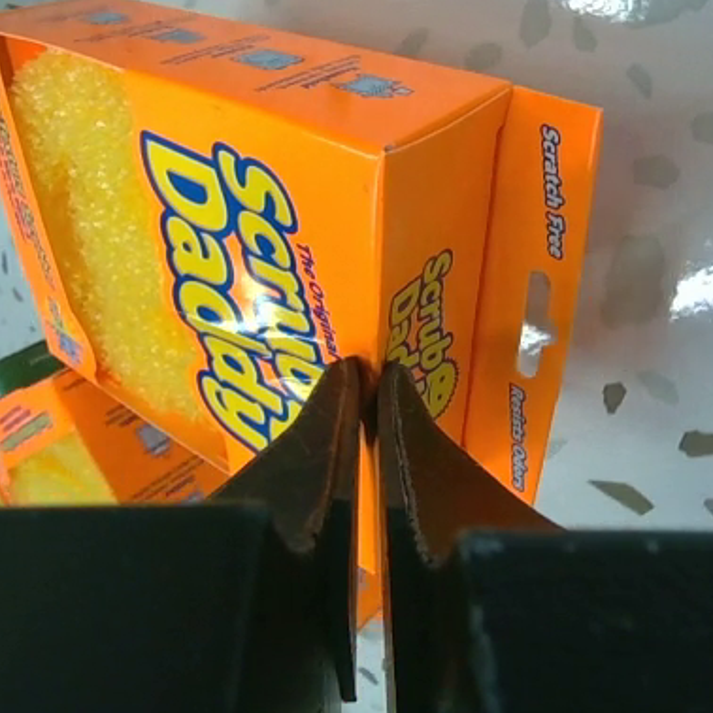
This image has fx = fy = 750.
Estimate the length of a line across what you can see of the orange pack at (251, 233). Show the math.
Physical size ≈ 10.6 cm
Opposite edges: (204, 456), (293, 35)
Apparent size = √((293 - 204)² + (456 - 35)²) = 430 px
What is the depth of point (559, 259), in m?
0.149
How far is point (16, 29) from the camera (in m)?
0.170
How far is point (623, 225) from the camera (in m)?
0.183
